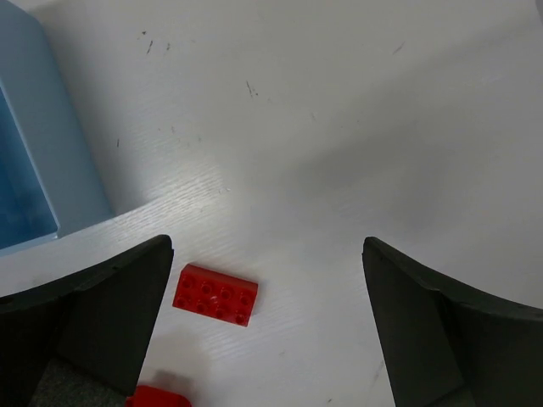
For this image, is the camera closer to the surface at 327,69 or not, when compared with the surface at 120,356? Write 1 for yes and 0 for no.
0

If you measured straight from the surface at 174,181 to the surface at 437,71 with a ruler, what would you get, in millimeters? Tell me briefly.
Roughly 230 mm.

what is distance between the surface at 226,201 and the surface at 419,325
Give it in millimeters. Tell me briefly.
Close to 206 mm.

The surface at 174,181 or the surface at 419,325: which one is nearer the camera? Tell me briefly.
Pretty sure it's the surface at 419,325.

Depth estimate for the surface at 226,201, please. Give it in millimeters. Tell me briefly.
Depth: 276 mm.

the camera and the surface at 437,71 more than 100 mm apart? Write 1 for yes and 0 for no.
1

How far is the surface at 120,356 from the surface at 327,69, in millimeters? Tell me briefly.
roughly 239 mm

